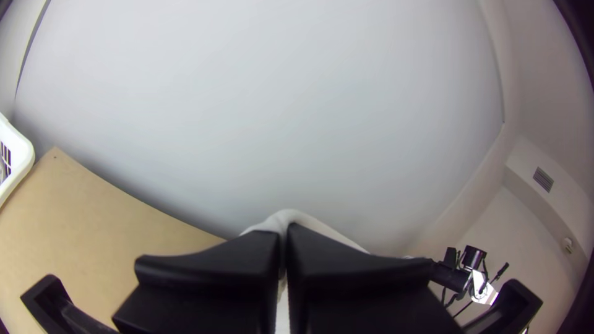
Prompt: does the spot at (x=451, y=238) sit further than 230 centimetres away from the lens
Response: no

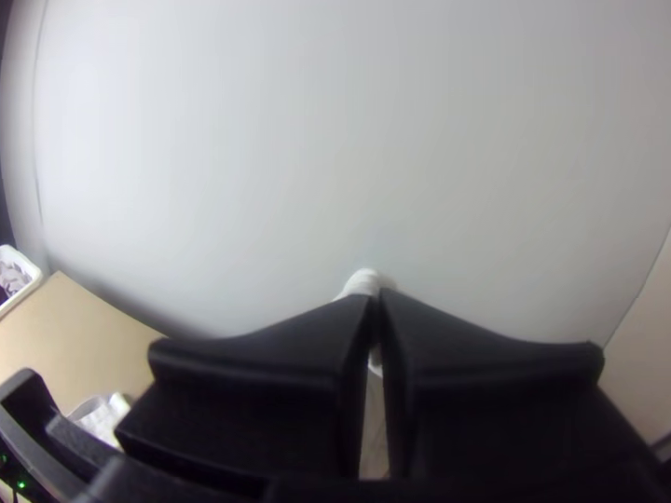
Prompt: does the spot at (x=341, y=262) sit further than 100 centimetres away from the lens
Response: no

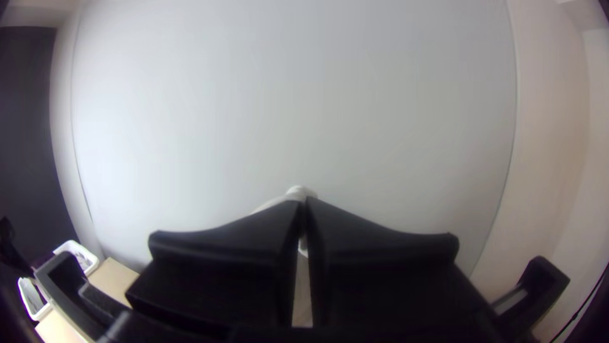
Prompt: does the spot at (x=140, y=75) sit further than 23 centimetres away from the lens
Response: yes

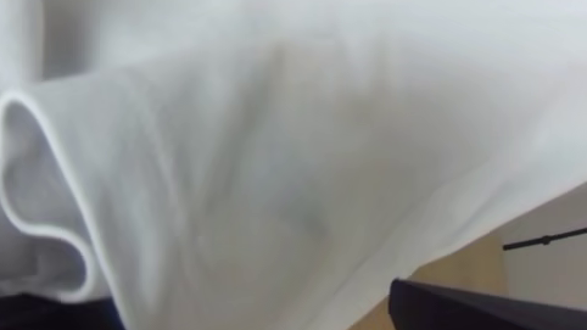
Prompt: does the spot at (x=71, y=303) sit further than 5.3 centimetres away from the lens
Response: yes

